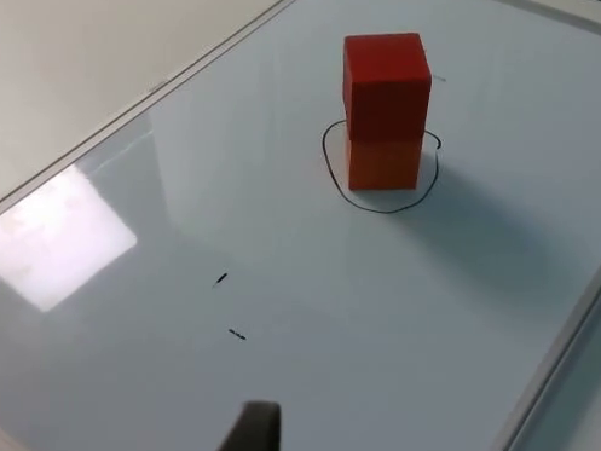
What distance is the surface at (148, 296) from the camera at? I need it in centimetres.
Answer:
47.7
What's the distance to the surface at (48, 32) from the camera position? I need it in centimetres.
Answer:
70.3
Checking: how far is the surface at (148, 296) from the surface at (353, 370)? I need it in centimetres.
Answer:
14.3
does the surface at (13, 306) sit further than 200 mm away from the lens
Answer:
Yes
